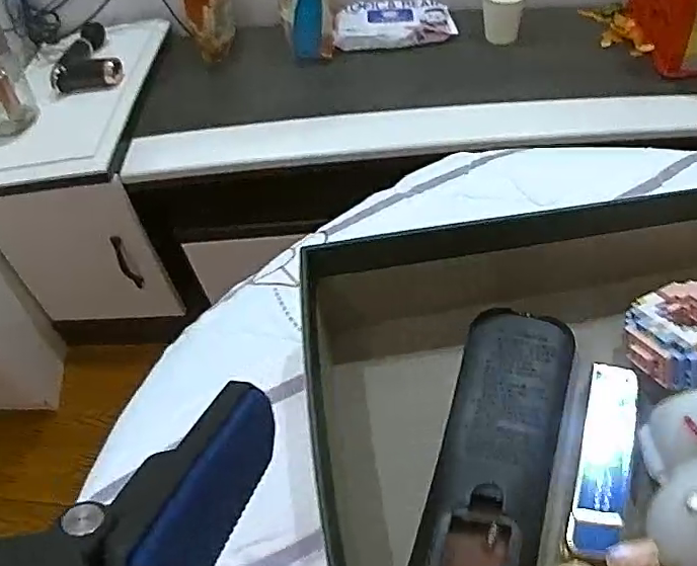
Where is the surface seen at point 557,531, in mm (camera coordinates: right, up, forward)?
(73, -95, 212)

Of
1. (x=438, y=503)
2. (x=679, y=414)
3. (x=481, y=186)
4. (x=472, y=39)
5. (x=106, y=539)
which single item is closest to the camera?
(x=106, y=539)

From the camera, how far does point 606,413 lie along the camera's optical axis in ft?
0.722

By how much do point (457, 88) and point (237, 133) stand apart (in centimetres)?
33.0

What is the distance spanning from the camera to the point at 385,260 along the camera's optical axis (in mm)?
246

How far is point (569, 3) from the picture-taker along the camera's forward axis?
101.6 centimetres

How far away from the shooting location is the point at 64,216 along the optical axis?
89.9 cm

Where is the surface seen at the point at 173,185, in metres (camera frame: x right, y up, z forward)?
(-0.259, 0.133, 0.881)

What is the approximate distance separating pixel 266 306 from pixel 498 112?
25.56 inches

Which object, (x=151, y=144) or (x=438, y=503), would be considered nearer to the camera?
(x=438, y=503)

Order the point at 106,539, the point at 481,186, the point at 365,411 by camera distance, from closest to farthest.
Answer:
the point at 106,539, the point at 365,411, the point at 481,186

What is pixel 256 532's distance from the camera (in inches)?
9.10

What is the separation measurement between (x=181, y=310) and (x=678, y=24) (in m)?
0.954

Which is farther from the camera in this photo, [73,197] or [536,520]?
[73,197]

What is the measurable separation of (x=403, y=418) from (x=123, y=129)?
77.2 cm

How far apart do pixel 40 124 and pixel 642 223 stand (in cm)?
93.4

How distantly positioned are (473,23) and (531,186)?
30.86 inches

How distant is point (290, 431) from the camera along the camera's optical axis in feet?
0.839

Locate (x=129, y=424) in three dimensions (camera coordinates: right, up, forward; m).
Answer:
(-0.103, -0.065, 0.270)

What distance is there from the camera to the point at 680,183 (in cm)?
30.8

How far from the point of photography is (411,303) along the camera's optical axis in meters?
0.262

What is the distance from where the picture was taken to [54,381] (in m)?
1.134

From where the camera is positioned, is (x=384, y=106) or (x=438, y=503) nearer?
(x=438, y=503)
